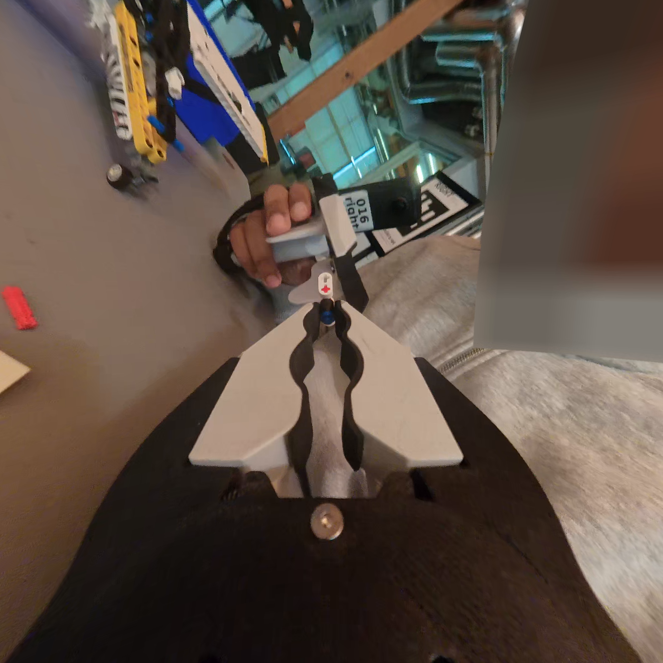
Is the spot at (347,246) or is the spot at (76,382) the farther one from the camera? That's the spot at (347,246).
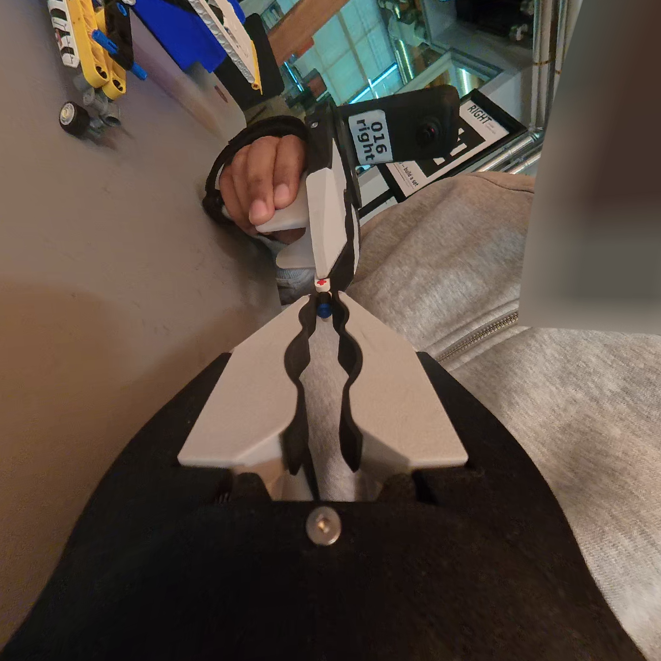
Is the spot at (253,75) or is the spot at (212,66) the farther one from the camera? That's the spot at (212,66).
